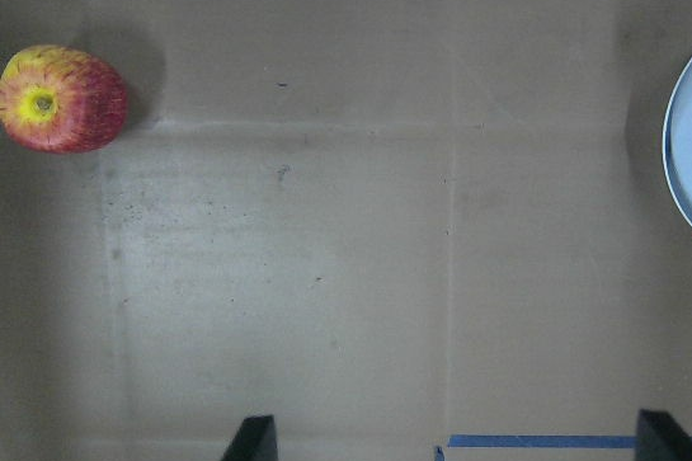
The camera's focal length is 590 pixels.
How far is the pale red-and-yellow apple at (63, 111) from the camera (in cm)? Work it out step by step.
Real size ≈ 6.4 cm
Edge pixels: (63, 47), (63, 153)
Apparent size = 153 - 47 = 106 px
Distance = focal length * real size / apparent size = 590 * 6.4 / 106 = 35.6 cm
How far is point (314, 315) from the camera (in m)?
0.433
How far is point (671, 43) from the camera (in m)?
0.400
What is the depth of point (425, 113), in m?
0.409
